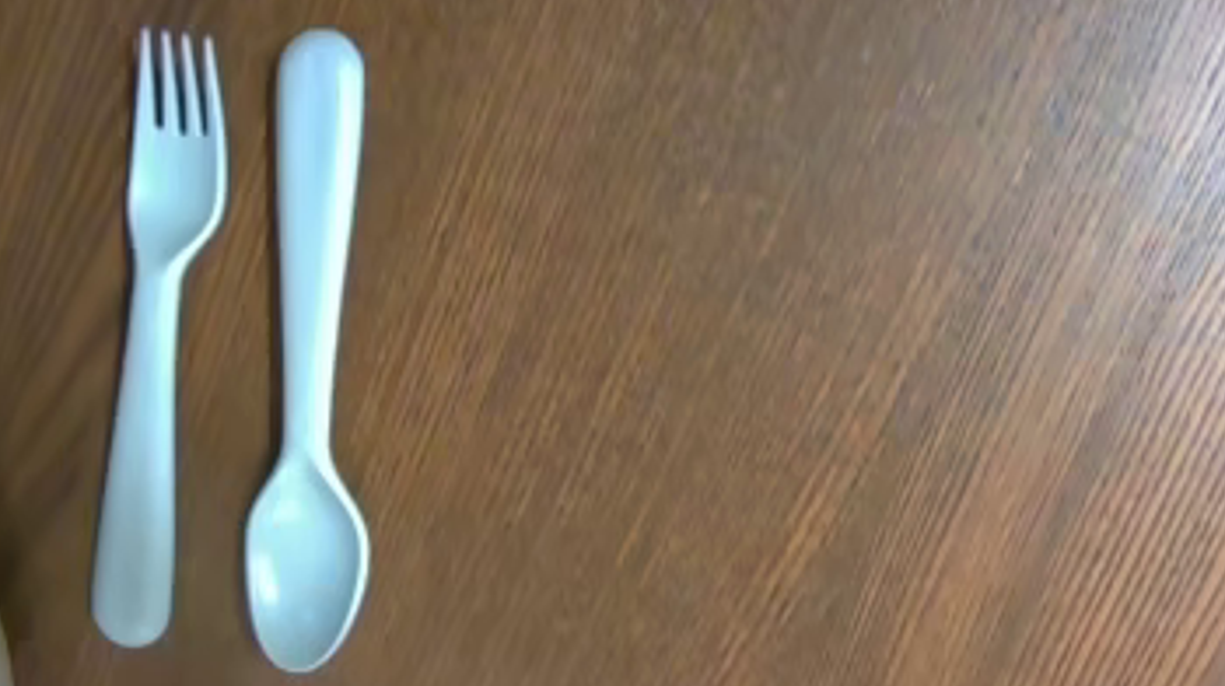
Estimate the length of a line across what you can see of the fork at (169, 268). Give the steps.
Real size ≈ 16.2 cm
Edge pixels: (137, 646), (189, 36)
Size in the image = √((189 - 137)² + (646 - 36)²) = 612 px
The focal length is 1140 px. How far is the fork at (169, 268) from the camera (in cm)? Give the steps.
Distance from the camera = focal length · real size / size in the image = 1140 · 16.2 / 612 = 30.2 cm
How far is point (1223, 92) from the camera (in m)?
0.258
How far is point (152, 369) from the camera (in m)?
0.294
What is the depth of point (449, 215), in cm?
28.6
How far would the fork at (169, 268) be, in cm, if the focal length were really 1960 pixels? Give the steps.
Distance from the camera = focal length · real size / size in the image = 1960 · 16.2 / 612 = 51.9 cm
